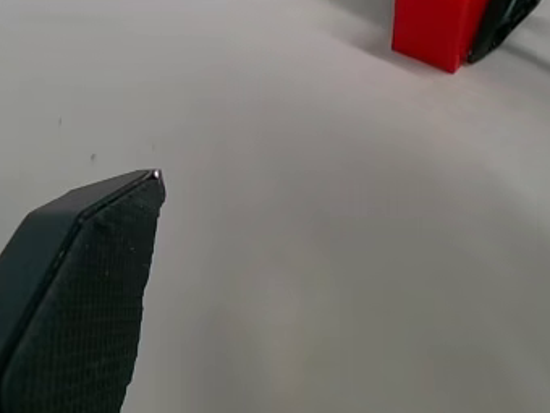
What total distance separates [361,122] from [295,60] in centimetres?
4.5

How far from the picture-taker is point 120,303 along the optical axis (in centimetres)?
8.4

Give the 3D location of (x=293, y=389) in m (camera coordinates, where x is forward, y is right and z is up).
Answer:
(0.168, 0.005, -0.047)

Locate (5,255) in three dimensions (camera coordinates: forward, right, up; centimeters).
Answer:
(7.3, -3.0, -0.5)

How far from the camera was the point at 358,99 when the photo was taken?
0.816 feet

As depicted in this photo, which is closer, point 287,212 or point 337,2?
point 287,212

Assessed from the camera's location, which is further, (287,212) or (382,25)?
(382,25)

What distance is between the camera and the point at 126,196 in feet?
0.293

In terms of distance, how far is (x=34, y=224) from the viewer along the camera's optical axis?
7.8 centimetres

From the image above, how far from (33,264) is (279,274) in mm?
125

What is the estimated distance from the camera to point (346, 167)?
8.82 inches

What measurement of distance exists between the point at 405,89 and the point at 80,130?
0.412 ft

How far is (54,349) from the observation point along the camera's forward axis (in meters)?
0.068

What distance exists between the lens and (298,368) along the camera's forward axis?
172mm

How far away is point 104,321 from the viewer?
3.12 inches

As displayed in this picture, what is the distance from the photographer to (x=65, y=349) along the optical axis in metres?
0.070

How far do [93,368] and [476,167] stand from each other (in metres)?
0.178

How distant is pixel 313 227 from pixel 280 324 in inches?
1.47

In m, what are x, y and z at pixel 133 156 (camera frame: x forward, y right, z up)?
(0.228, -0.049, 0.018)
